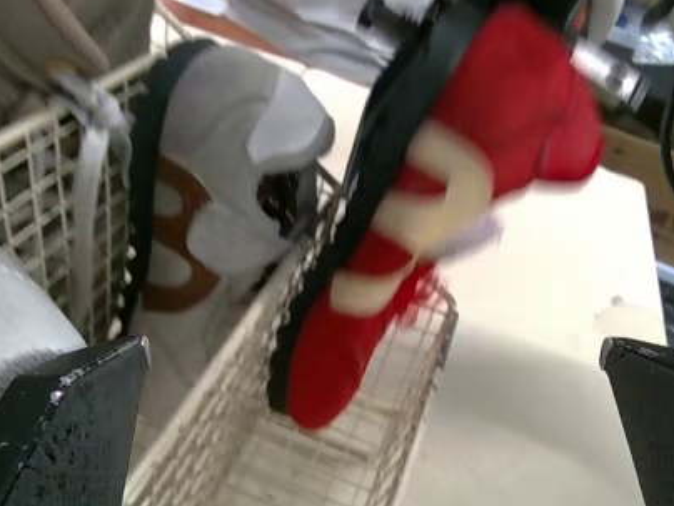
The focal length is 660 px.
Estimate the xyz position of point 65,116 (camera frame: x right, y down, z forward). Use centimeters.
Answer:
(-7.6, -3.8, 18.6)

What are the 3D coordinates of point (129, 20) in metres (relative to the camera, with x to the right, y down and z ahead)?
(-0.064, -0.071, 0.207)

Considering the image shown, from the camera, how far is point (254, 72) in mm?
211

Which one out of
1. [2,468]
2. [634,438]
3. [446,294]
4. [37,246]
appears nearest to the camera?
[2,468]

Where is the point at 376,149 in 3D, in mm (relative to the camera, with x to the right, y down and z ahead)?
(12, -30, 198)

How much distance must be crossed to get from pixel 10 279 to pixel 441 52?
0.128 metres

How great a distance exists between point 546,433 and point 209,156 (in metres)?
0.256

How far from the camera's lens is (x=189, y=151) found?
21.1cm

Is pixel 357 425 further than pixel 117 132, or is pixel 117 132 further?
pixel 357 425

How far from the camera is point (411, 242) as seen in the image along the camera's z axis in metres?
0.204

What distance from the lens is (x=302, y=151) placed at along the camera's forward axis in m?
0.207

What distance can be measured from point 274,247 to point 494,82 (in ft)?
0.271

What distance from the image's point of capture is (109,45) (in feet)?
0.668

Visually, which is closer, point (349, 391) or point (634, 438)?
point (634, 438)

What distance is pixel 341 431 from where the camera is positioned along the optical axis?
1.073 ft

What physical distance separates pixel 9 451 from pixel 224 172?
0.153 meters

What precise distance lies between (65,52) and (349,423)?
222 millimetres

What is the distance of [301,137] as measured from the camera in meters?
0.207

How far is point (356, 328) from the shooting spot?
221mm

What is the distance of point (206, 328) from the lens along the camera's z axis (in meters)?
0.237

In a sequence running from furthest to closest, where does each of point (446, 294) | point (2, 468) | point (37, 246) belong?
point (446, 294)
point (37, 246)
point (2, 468)

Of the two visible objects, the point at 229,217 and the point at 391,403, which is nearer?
the point at 229,217
